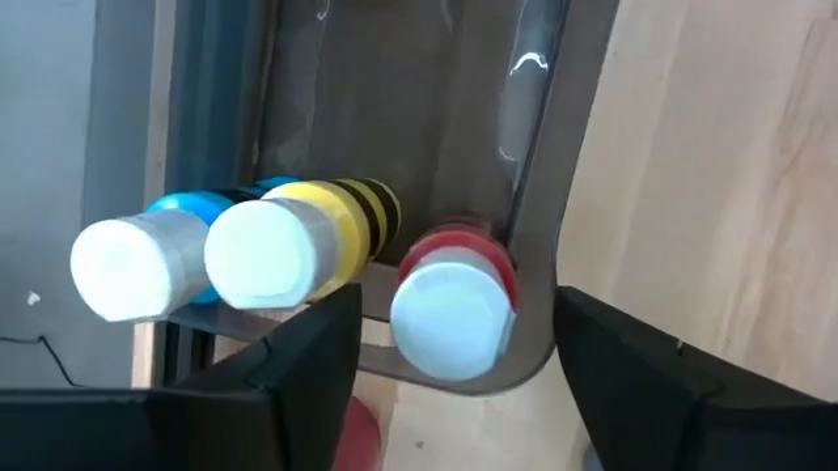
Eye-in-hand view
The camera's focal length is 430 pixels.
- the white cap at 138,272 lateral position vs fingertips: 3.2 inches left.
